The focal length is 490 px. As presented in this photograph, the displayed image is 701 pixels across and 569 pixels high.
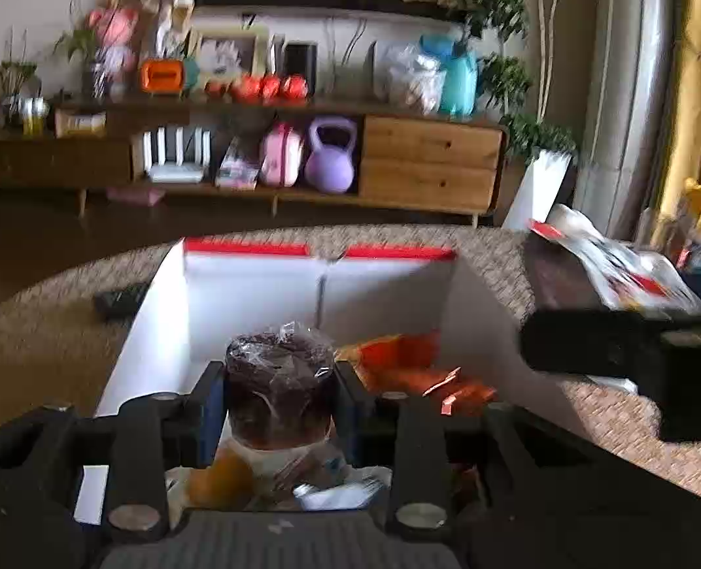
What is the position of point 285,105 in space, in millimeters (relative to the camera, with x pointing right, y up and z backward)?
(-210, 605, -1573)

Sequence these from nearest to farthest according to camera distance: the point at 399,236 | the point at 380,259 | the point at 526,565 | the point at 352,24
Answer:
the point at 526,565
the point at 380,259
the point at 399,236
the point at 352,24

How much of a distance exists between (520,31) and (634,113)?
1.682ft

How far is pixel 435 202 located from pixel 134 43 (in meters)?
1.309

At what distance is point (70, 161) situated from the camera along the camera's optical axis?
5.216ft

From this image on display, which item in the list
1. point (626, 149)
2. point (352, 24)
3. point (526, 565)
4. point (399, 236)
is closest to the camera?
point (526, 565)

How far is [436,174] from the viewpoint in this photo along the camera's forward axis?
5.397 ft

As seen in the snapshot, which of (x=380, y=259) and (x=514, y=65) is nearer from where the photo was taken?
(x=380, y=259)

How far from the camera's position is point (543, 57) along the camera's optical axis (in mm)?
1573

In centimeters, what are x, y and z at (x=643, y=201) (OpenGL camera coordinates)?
(111.7, 28.9, -159.4)

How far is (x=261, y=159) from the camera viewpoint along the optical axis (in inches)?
64.65

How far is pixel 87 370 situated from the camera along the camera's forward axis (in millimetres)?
340

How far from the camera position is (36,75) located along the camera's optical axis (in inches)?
66.24

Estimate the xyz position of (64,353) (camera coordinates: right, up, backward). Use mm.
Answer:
(-232, -60, -352)

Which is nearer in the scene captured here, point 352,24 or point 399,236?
point 399,236

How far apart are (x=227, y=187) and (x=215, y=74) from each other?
0.482m

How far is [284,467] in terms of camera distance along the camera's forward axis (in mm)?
270

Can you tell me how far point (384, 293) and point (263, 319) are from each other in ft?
0.301

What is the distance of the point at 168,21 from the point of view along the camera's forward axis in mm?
1520

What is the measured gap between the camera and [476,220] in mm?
1763

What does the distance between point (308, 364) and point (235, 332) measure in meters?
0.244

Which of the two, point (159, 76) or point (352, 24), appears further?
point (352, 24)

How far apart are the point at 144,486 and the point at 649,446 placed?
39.6 cm
